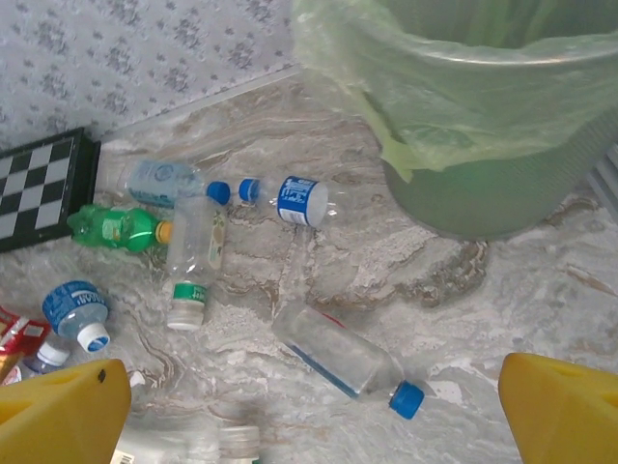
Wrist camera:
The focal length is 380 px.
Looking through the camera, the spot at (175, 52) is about 58.1 cm away.
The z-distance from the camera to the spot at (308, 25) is 23.3 cm.
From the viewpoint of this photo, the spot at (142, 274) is 52.5 cm away.
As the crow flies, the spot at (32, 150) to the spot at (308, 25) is 61.8 cm.
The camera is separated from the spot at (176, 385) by 44.9 cm.
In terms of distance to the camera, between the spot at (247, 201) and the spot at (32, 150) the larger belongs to the spot at (32, 150).
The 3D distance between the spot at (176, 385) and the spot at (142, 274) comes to 16.4 cm.
